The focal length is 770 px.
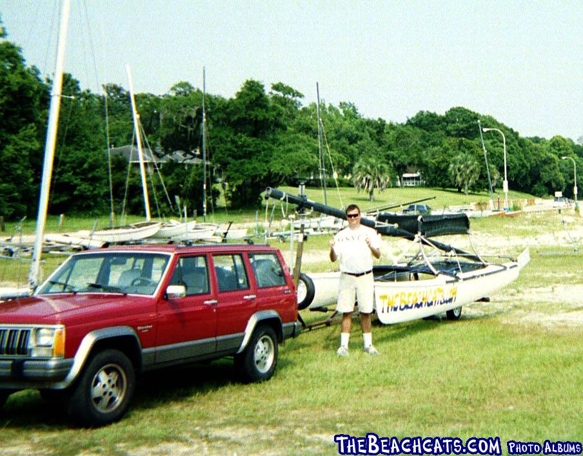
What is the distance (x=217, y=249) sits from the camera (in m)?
9.61

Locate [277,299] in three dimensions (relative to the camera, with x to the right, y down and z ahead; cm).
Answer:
(-18, 96, 1028)

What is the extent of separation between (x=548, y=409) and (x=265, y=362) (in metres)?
3.61

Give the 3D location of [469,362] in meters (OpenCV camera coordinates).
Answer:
(2.50, 1.88, 10.83)

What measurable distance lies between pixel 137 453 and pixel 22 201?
61.0m

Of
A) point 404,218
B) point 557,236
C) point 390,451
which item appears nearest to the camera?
point 390,451

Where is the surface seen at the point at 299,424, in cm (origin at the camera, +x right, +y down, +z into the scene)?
(8, 194, 764)

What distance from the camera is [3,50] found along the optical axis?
58.2m

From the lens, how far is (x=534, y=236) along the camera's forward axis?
45656mm

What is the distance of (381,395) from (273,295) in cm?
208

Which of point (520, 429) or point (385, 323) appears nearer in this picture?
point (520, 429)

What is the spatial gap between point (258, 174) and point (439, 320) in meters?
56.3

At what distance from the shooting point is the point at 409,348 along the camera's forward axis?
12.2m

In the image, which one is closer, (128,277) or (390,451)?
(390,451)

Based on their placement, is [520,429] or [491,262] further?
[491,262]

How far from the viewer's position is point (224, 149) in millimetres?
71562

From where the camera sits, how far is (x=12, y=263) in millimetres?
30188

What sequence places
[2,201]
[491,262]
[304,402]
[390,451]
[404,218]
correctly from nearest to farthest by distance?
[390,451] < [304,402] < [404,218] < [491,262] < [2,201]

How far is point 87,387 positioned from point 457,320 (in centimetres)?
967

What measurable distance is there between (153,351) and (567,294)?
13.1m

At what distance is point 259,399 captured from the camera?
350 inches

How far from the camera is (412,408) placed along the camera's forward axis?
8.23 m

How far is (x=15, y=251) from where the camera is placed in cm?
3303
